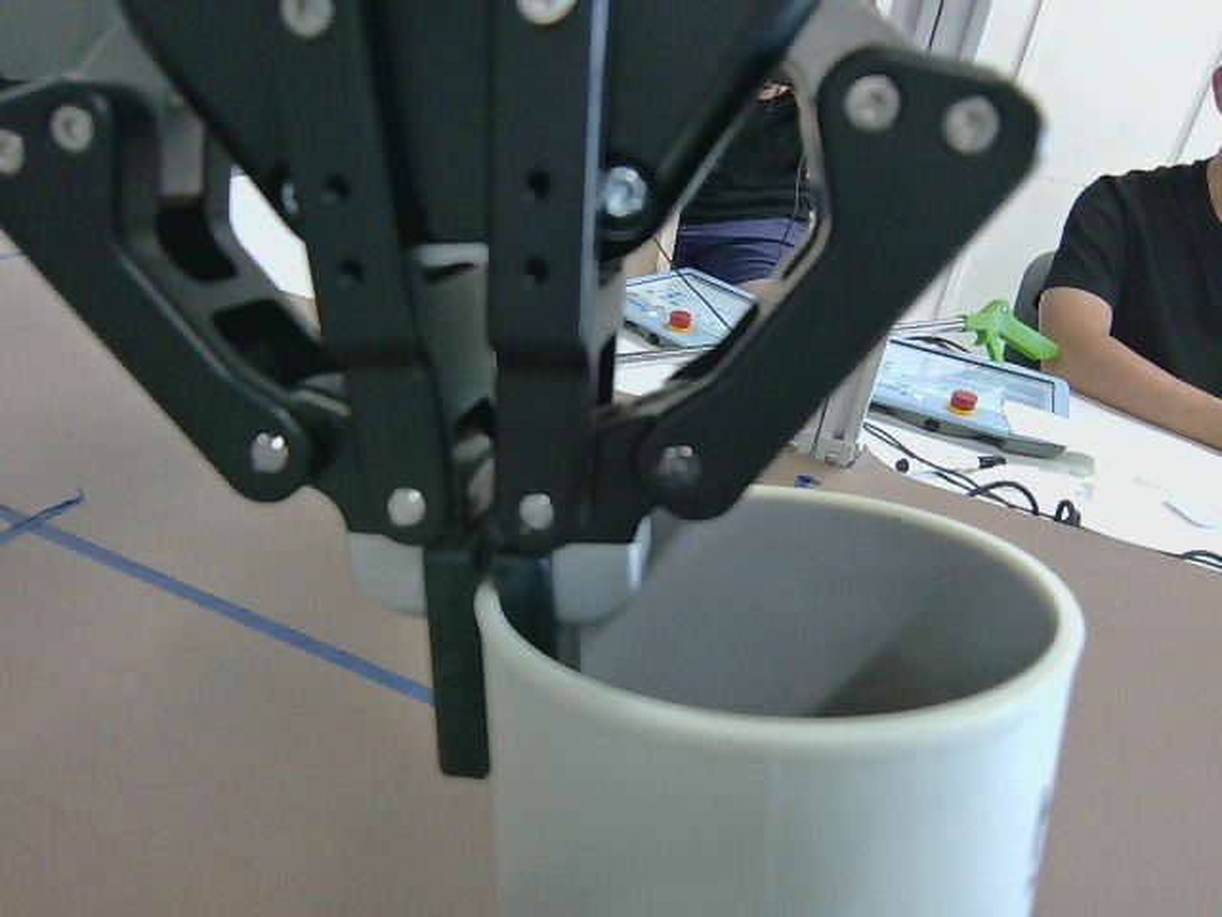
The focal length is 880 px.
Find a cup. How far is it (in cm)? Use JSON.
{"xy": [764, 812], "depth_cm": 10.4}
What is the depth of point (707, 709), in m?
0.187
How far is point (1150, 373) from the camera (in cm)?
117.5
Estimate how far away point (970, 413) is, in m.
1.033
